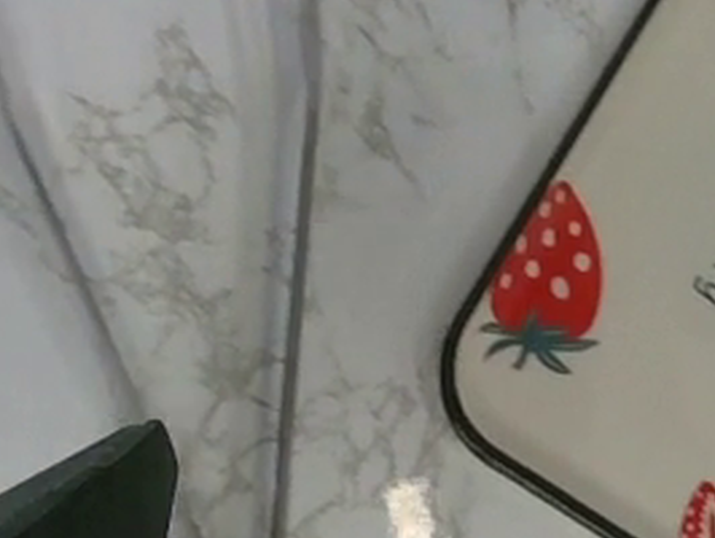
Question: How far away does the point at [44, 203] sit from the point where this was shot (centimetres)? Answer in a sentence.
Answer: In camera coordinates, the point at [44, 203] has a depth of 43.4 cm.

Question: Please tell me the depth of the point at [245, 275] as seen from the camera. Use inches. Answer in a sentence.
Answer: Along the camera's viewing axis, the point at [245, 275] is 17.6 in out.

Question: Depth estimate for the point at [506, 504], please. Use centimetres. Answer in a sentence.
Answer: The range from the camera to the point at [506, 504] is 45.6 cm.

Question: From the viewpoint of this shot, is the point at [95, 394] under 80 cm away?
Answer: yes

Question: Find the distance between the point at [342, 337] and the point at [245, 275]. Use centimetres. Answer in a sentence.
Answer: In the real scene, the point at [342, 337] and the point at [245, 275] are separated by 4.8 cm, point to point.

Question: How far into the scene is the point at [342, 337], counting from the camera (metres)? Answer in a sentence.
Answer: The estimated depth of the point at [342, 337] from the camera is 0.451 m.

